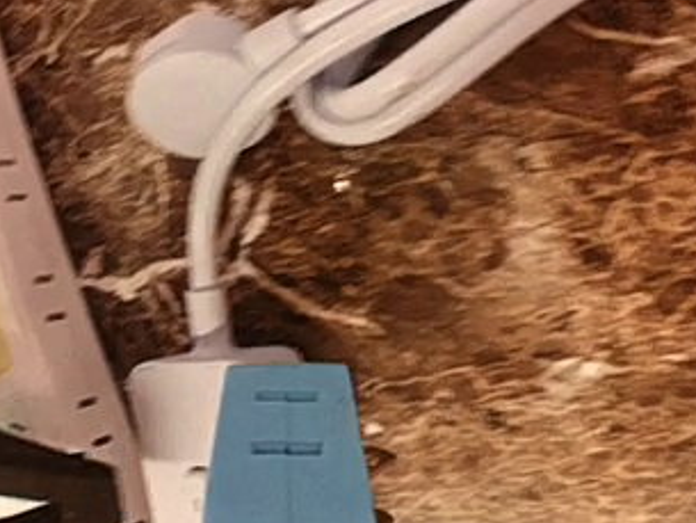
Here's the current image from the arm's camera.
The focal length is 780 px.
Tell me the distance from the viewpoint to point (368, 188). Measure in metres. 0.195 m, roughly.
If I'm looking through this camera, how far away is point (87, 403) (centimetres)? That's 23.4 cm.
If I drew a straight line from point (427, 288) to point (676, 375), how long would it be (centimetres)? Somewhere around 6.3 cm.
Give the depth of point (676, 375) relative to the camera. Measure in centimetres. About 16.3 cm from the camera.
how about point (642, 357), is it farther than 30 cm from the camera no
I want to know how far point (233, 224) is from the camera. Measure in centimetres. About 21.7 cm.
